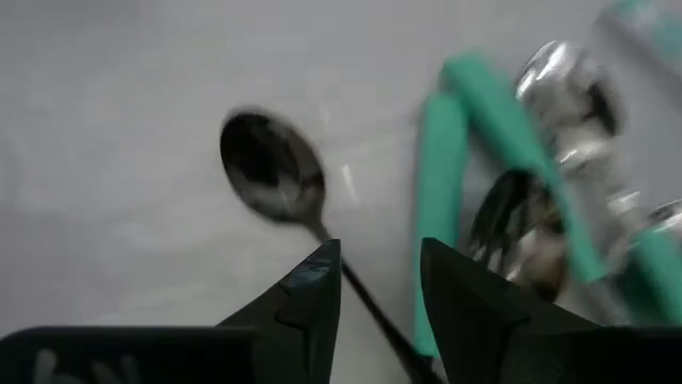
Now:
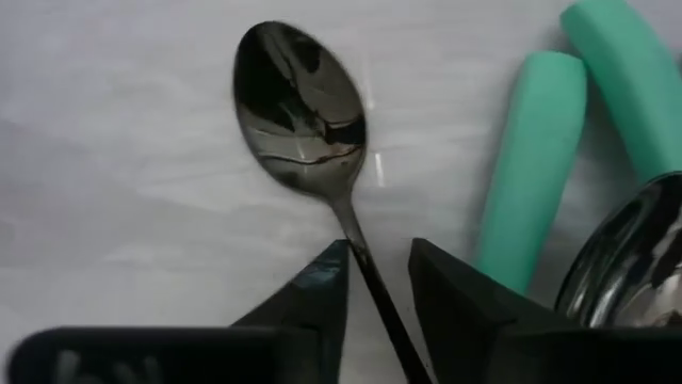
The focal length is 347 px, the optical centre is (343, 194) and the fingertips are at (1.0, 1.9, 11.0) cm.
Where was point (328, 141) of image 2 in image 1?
[302, 187]
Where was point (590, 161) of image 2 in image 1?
[479, 160]
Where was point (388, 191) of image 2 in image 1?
[349, 211]
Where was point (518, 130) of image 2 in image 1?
[426, 150]
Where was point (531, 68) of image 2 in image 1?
[429, 109]
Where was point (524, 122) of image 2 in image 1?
[428, 144]
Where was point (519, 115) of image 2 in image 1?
[427, 142]
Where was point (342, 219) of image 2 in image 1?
[321, 231]
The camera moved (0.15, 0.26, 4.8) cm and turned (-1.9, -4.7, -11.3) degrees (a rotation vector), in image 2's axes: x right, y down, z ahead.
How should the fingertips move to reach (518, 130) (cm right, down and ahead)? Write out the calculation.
Same point in image 1: (426, 150)
Lens distortion: small
With the camera's turn undone = (426, 150) rotated by (1.9, 4.7, 11.3) degrees = (465, 158)
Shift in x = 465 - 518 = -53 px
Pixels from centre = 465 - 343 = 122 px
Depth = (focal length * move right - pixels from centre * move ahead) / shift = (347 * 0.15 - 122 * 4.8) / (-53) = (52.05 - 585.6) / (-53) = -533.55 / (-53) = 10.1 cm
Right of the camera = (x - centre x) * depth / focal length = (518 - 343) * 10.1 / 347 = 5.1 cm
Down from the camera = (y - centre y) * depth / focal length = (130 - 194) * 10.1 / 347 = -1.9 cm
From the fingertips = (right, down, depth) - fingertips = (5.1, -1.9, 10.1) - (1.0, 1.9, 11.0) = (4.1, -3.8, -0.9) cm
Would closing now pinch that exact spot? no
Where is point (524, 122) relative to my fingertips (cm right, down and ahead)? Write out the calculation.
Same point in image 1: (428, 144)
Lens distortion: small
With the camera's turn undone = (428, 144) rotated by (1.9, 4.7, 11.3) degrees = (469, 152)
Shift in x = 469 - 524 = -55 px
Pixels from centre = 469 - 343 = 126 px
Depth = (focal length * move right - pixels from centre * move ahead) / shift = (347 * 0.15 - 126 * 4.8) / (-55) = (52.05 - 604.8) / (-55) = -552.75 / (-55) = 10.1 cm
Right of the camera = (x - centre x) * depth / focal length = (524 - 343) * 10.1 / 347 = 5.3 cm
Down from the camera = (y - centre y) * depth / focal length = (122 - 194) * 10.1 / 347 = -2.1 cm
From the fingertips = (right, down, depth) - fingertips = (5.3, -2.1, 10.1) - (1.0, 1.9, 11.0) = (4.3, -4.0, -0.9) cm
Would closing now pinch that exact spot? no
